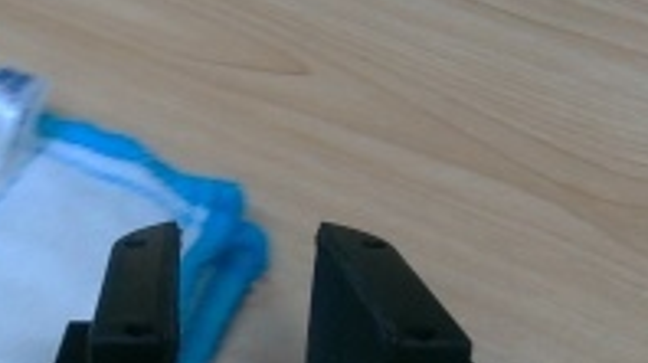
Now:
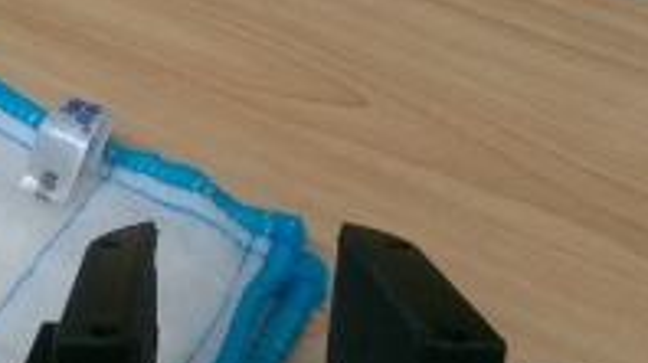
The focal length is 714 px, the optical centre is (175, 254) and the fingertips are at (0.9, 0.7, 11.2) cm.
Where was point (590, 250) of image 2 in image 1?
[531, 214]
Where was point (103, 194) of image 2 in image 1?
[38, 167]
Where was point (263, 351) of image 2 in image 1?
[204, 322]
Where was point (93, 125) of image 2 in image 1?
[24, 96]
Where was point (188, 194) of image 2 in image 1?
[124, 164]
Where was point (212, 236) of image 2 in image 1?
[148, 206]
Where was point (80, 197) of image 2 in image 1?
[12, 170]
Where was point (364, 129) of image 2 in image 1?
[305, 97]
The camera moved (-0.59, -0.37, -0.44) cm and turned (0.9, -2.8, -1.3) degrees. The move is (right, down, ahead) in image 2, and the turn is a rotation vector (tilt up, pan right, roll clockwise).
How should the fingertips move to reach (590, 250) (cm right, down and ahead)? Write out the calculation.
Match in image 1: (531, 214)
Lens distortion: small
Without the rotation = (531, 214) rotated by (-0.9, 2.8, 1.3) degrees = (576, 233)
Shift in y = 233 - 250 = -17 px
Pixels from centre = 233 - 254 = -21 px
Depth = (focal length * move down - pixels from centre * move ahead) / shift = (714 * (-0.37) - (-21) * (-0.44)) / (-17) = (-264.18 - 9.24) / (-17) = -273.42 / (-17) = 16.1 cm
Right of the camera = (x - centre x) * depth / focal length = (590 - 175) * 16.1 / 714 = 9.4 cm
Down from the camera = (y - centre y) * depth / focal length = (250 - 254) * 16.1 / 714 = -0.1 cm
Offset = (right, down, depth) - fingertips = (9.4, -0.1, 16.1) - (0.9, 0.7, 11.2) = (8.5, -0.8, 4.9) cm
Would closing now pinch that exact spot? no
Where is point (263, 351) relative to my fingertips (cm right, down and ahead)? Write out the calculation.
Match in image 1: (204, 322)
Lens distortion: small
Without the rotation = (204, 322) rotated by (-0.9, 2.8, 1.3) degrees = (237, 335)
Shift in x = 237 - 263 = -26 px
Pixels from centre = 237 - 175 = 62 px
Depth = (focal length * move right - pixels from centre * move ahead) / shift = (714 * (-0.59) - 62 * (-0.44)) / (-26) = (-421.26 - (-27.28)) / (-26) = -393.98 / (-26) = 15.2 cm
Right of the camera = (x - centre x) * depth / focal length = (263 - 175) * 15.2 / 714 = 1.9 cm
Down from the camera = (y - centre y) * depth / focal length = (351 - 254) * 15.2 / 714 = 2.1 cm
Offset = (right, down, depth) - fingertips = (1.9, 2.1, 15.2) - (0.9, 0.7, 11.2) = (1.0, 1.4, 4.0) cm
Would closing now pinch that exact spot? no
